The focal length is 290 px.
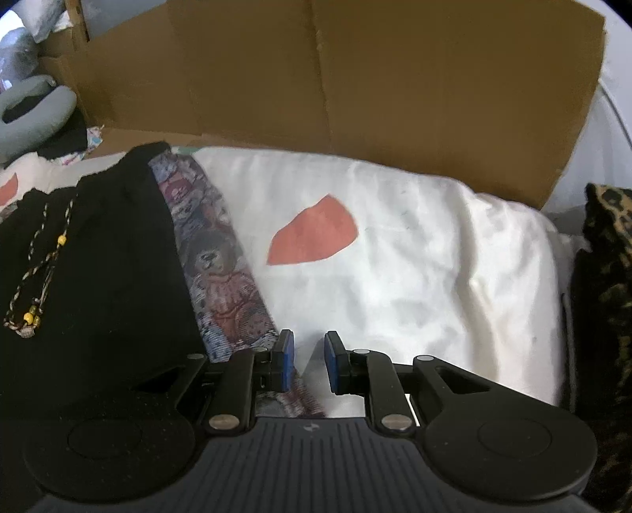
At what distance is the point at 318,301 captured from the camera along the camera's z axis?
187mm

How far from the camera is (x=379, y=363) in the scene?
0.087 meters

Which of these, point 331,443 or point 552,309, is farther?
point 552,309

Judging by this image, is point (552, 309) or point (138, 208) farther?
point (138, 208)

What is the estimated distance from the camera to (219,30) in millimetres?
231

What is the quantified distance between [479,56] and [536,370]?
0.732 feet

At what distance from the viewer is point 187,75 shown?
302 millimetres

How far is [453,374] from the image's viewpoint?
7.6 centimetres

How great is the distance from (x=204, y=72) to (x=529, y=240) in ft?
1.286

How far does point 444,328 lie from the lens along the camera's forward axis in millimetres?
165

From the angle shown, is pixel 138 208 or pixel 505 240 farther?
pixel 138 208

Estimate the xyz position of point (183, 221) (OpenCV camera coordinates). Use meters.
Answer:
(-0.098, -0.035, 0.205)

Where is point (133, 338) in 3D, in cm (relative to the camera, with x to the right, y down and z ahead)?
(-12.2, 4.8, 16.8)

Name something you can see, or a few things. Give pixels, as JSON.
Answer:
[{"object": "beaded braided cord", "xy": [39, 276]}]

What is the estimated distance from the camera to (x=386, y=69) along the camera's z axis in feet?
0.659

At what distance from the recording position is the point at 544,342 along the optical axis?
0.476 feet

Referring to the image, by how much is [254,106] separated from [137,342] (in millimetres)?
277

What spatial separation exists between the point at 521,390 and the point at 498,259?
0.090m
